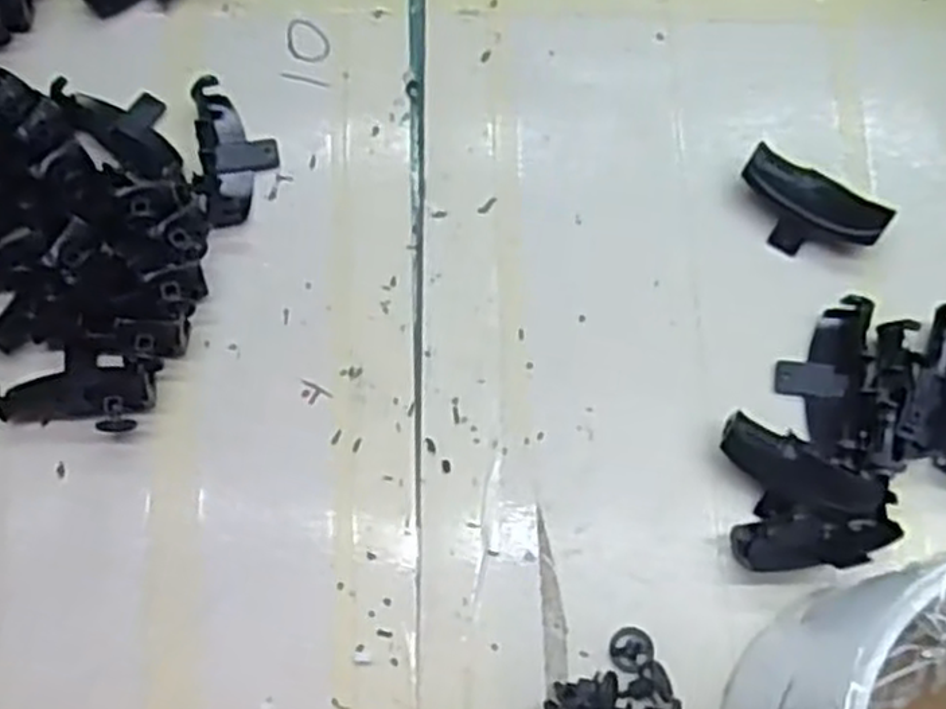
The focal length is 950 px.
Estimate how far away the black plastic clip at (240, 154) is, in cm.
27.2
